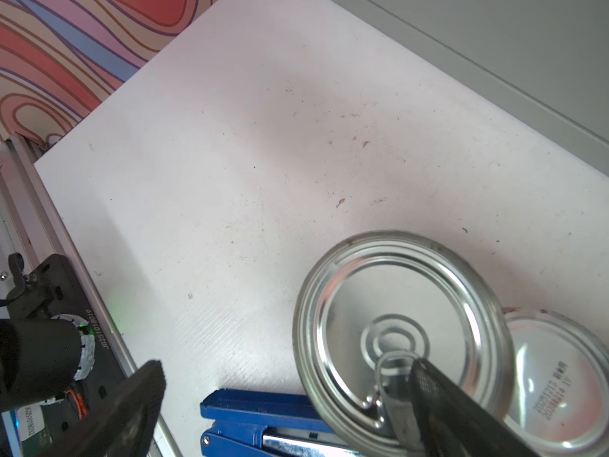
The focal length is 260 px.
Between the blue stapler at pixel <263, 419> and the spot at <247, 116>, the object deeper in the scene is the spot at <247, 116>.
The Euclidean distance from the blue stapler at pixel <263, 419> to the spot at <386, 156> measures 0.231 m.
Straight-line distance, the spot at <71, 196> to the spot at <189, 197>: 0.157 m.
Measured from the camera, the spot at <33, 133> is 0.345 m away.
